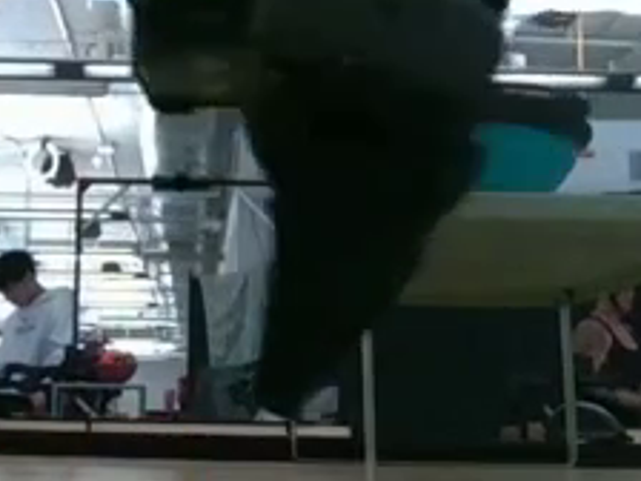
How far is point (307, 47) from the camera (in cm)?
20.1
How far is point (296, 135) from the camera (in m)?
0.23
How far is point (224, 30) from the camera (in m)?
0.28
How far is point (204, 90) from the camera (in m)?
0.31
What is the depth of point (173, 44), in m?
0.28
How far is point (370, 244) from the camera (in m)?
0.25
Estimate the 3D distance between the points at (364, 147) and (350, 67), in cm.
3.3
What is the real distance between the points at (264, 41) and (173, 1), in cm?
6.9
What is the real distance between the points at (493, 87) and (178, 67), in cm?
12.0
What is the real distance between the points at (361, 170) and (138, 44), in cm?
8.6
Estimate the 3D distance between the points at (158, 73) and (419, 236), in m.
0.10
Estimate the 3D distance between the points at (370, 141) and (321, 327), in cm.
5.1
